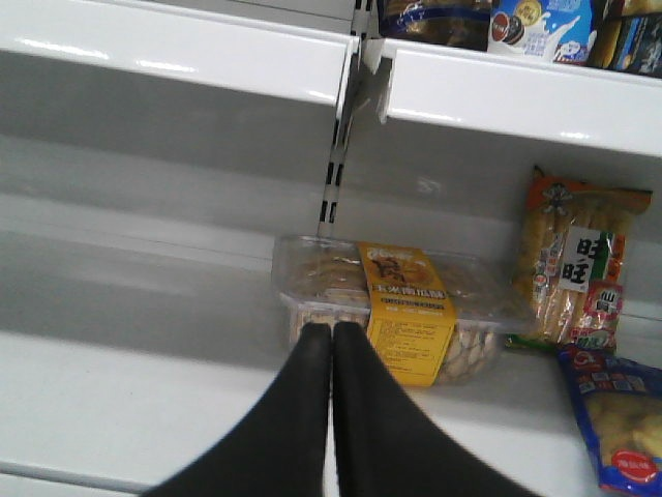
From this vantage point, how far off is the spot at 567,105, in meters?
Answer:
The spot at 567,105 sits about 0.209 meters away.
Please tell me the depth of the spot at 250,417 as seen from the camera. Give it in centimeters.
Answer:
Depth: 7.8 centimeters.
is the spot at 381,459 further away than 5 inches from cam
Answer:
no
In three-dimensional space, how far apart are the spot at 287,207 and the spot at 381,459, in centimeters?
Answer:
My estimate is 56.4 centimeters.
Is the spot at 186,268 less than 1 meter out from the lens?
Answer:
yes
